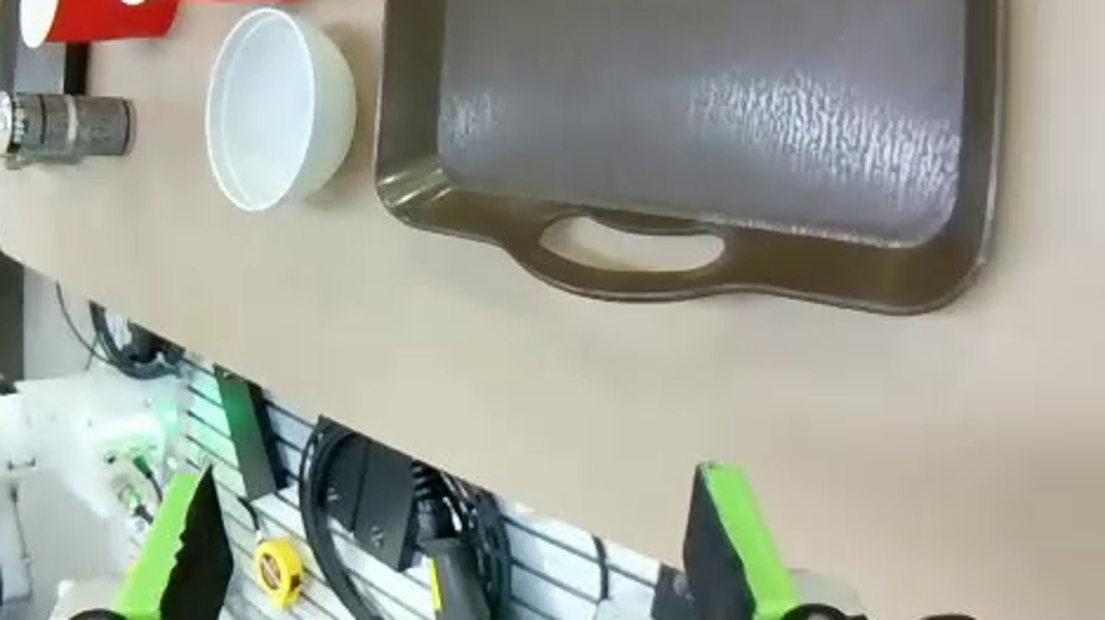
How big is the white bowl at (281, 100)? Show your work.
Physical span ≈ 10.7 cm
Edges: (280, 12), (280, 201)
Span in pixels = 201 − 12 = 189 px
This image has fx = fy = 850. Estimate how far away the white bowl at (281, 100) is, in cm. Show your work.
Depth = focal length × physical span ÷ span in pixels = 850 × 10.7 ÷ 189 = 48.1 cm
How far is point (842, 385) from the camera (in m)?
0.28
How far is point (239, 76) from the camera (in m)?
0.50
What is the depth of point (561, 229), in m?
0.37
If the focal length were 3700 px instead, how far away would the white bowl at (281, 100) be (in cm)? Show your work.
Depth = focal length × physical span ÷ span in pixels = 3700 × 10.7 ÷ 189 = 209.5 cm
